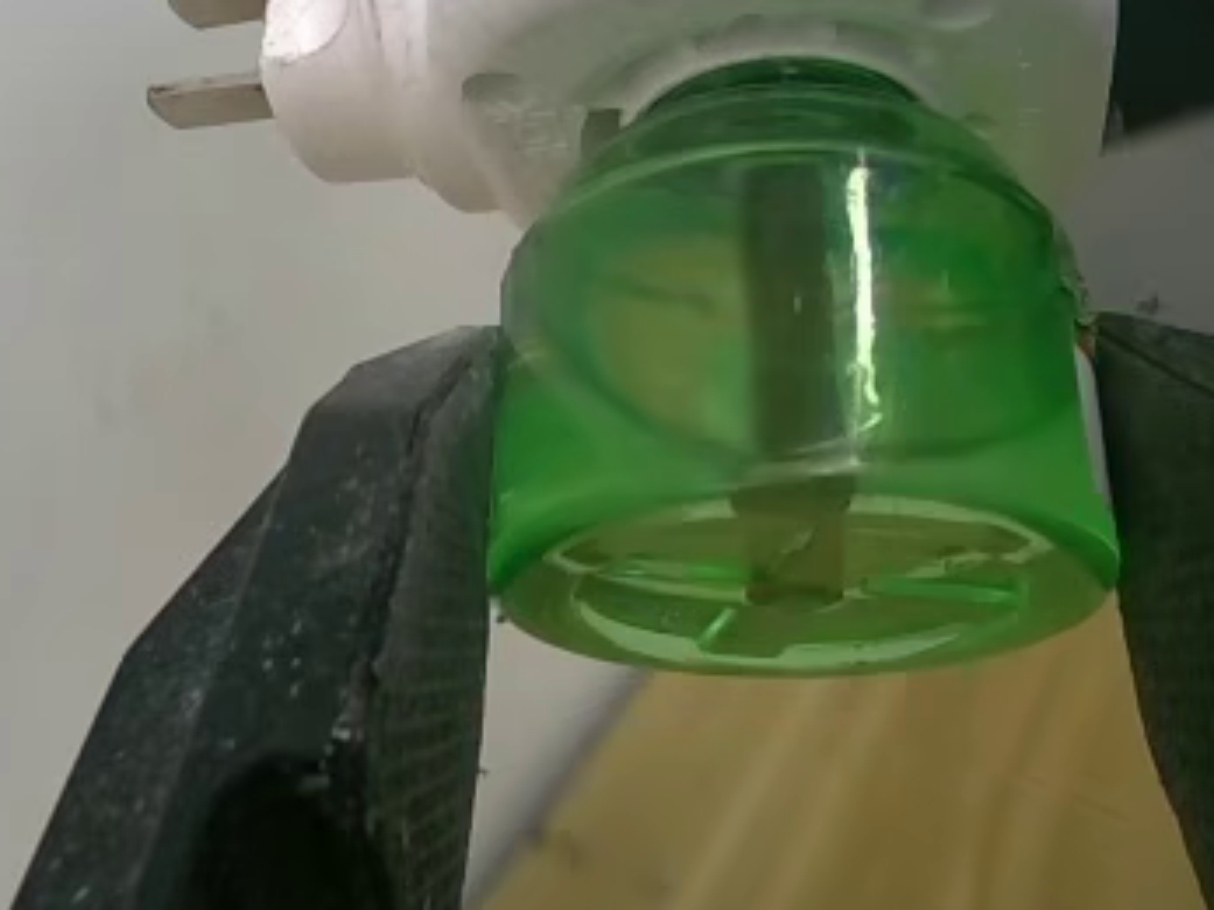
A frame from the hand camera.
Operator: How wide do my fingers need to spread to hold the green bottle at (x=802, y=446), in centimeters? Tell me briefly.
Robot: The estimated width of the green bottle at (x=802, y=446) is 3.7 centimeters.
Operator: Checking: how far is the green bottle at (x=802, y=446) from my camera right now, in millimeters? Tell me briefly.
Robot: The green bottle at (x=802, y=446) appears at a camera distance of 80 millimeters.
